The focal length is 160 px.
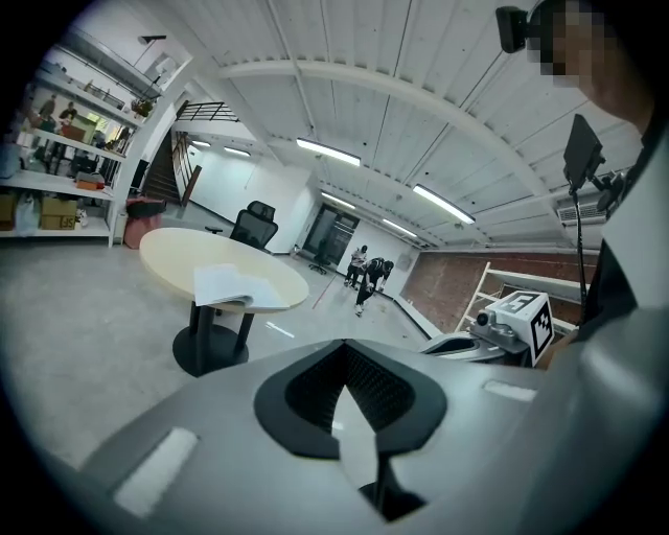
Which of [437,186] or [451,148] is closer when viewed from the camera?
[451,148]

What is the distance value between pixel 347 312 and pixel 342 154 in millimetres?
2805

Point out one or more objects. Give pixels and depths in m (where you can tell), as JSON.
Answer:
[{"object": "round table", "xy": [168, 257]}, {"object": "open book", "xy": [232, 286], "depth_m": 0.483}]

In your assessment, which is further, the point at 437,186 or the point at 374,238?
the point at 374,238

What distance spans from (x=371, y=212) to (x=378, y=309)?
3.051m

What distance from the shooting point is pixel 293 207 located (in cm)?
434.9

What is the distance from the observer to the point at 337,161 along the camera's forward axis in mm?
3236

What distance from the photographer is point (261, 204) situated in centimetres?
167.7

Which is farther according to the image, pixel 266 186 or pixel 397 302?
pixel 397 302

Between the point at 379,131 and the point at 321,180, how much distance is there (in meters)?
3.298

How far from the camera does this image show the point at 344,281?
546.8 cm

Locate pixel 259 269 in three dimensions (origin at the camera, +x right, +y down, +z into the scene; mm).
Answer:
(-464, 23, 882)

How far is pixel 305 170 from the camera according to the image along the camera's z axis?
4274mm

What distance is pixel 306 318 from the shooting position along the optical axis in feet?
6.869

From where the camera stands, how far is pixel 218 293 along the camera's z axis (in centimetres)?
42.9

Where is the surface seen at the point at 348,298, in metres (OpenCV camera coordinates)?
(0.275, 0.845, 3.961)

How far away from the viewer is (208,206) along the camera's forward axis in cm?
432.7

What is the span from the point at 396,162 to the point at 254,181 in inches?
164.95
